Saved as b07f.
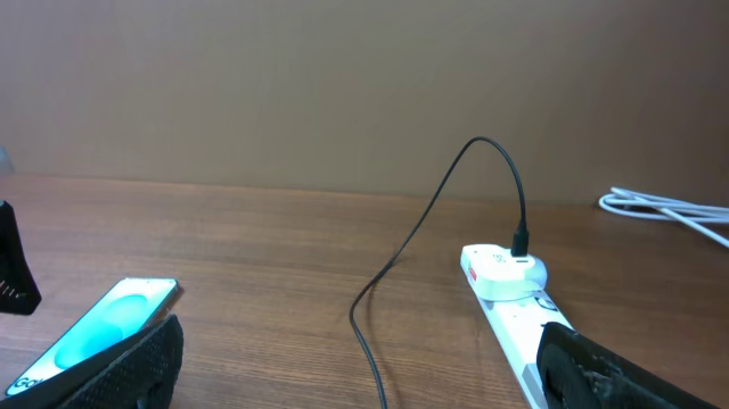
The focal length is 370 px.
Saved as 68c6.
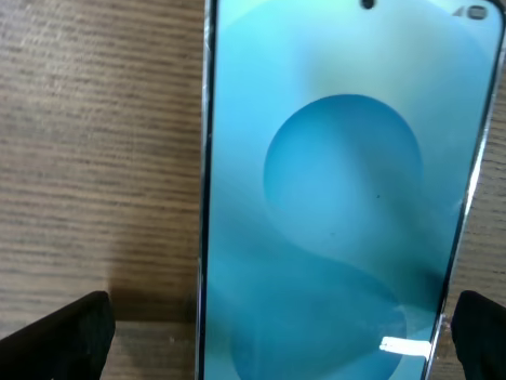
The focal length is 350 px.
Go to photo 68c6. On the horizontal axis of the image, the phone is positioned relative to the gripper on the right.
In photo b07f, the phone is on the left.
